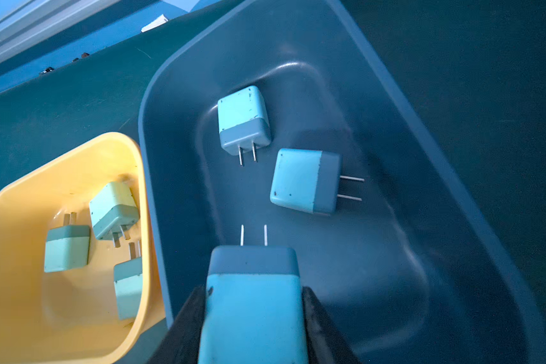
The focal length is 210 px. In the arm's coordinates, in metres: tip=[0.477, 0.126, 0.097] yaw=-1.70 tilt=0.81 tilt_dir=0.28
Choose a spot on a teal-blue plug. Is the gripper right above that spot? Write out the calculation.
Teal-blue plug: at (254, 315)
Going straight down, the gripper lands at: (256, 305)
Offset right in the picture ≈ 0.011 m
Offset up in the picture ≈ 0.004 m
Picture right, in the arm's axes = (cos(yaw), sin(yaw)) = (cos(-1.70), sin(-1.70)) = (-0.129, -0.992)
Picture up, in the arm's axes = (-sin(yaw), cos(yaw)) = (0.992, -0.129)
Move = offset right × picture right + offset up × picture up = 0.011 × (-0.129, -0.992) + 0.004 × (0.992, -0.129) = (0.003, -0.011) m
Goal = tip + move = (0.477, 0.126) + (0.003, -0.011) = (0.480, 0.115) m
Length of the move = √(0.003² + (-0.011)²) = 0.011 m
Lined up (within 0.02 m)? 0.011 < 0.02, so yes
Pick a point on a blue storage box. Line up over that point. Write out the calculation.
Blue storage box: at (171, 166)
Going straight down, the gripper lands at: (256, 305)
Offset right in the picture ≈ -0.087 m
Offset up in the picture ≈ 0.082 m
Picture right, in the arm's axes = (cos(yaw), sin(yaw)) = (cos(-1.70), sin(-1.70)) = (-0.129, -0.992)
Picture up, in the arm's axes = (-sin(yaw), cos(yaw)) = (0.992, -0.129)
Move = offset right × picture right + offset up × picture up = -0.087 × (-0.129, -0.992) + 0.082 × (0.992, -0.129) = (0.093, 0.076) m
Goal = tip + move = (0.477, 0.126) + (0.093, 0.076) = (0.570, 0.202) m
Length of the move = √(0.093² + 0.076²) = 0.120 m
Lined up before moving (within 0.02 m)? 0.120 ≥ 0.02, so no
